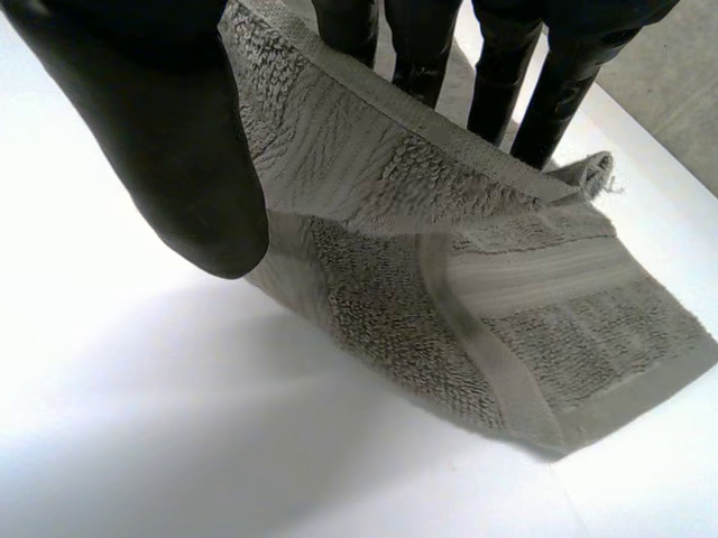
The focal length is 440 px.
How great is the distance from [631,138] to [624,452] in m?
0.485

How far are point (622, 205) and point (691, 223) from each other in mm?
117

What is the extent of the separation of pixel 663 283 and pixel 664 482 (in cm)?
18.5

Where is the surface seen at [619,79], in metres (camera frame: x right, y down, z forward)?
(0.396, -0.279, 0.654)

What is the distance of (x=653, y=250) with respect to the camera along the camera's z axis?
387mm

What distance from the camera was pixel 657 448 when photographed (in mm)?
243

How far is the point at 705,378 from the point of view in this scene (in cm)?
28.9

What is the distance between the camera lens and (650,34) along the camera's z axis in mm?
618

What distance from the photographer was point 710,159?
22.44 inches

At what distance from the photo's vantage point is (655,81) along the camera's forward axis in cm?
61.6

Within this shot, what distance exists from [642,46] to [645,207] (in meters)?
0.340

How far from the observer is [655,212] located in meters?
0.443

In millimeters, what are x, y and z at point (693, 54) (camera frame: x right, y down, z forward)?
(446, -279, 578)

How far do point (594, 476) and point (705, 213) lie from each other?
17.25 inches

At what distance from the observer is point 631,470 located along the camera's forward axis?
0.748ft

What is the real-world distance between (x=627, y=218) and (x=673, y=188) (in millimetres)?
172

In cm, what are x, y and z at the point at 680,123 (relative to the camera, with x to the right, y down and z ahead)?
(44.2, -19.3, 59.5)

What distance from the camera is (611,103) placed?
0.647m
